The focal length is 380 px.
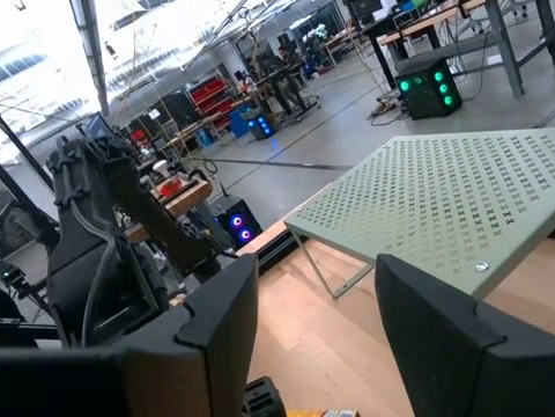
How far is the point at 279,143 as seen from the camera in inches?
207.30

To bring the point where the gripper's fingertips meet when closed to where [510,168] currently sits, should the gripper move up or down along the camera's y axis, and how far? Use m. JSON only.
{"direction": "up", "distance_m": 0.056}

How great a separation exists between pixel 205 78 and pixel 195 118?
22.93 inches

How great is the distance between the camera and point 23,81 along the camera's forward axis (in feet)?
14.296

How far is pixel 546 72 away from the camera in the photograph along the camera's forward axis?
3.044m

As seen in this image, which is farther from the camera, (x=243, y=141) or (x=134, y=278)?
(x=243, y=141)

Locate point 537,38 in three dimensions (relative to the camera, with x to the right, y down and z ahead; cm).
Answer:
(242.2, -158.0, 339.9)

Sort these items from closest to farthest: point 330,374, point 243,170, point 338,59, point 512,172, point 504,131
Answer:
point 512,172 → point 504,131 → point 330,374 → point 243,170 → point 338,59

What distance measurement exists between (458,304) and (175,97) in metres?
5.524

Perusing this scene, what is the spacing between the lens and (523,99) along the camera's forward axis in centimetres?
285.5

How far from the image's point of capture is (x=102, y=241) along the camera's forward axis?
0.323 meters

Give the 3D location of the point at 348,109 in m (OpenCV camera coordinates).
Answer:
(0.967, -1.343, 5.060)

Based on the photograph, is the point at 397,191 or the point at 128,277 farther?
the point at 397,191

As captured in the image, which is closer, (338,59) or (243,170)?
(243,170)

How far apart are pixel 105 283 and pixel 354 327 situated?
0.337 meters

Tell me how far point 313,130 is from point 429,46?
182.3 cm

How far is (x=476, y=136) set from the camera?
0.441 m

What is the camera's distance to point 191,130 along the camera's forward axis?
5.210m

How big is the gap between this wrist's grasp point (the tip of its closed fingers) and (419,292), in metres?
0.034

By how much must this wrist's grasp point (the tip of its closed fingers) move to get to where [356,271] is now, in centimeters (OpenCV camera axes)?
(11.6, 8.5, 50.2)

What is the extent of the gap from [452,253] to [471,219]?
0.044 m

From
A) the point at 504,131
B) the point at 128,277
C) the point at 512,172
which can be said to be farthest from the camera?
the point at 504,131

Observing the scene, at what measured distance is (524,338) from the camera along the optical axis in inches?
2.35

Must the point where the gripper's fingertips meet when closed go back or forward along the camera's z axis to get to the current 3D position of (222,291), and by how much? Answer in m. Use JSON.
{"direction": "back", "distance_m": 0.029}

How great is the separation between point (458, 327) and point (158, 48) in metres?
5.470

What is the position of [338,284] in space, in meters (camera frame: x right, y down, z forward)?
(0.099, 0.123, 0.610)

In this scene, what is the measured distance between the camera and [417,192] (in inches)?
15.94
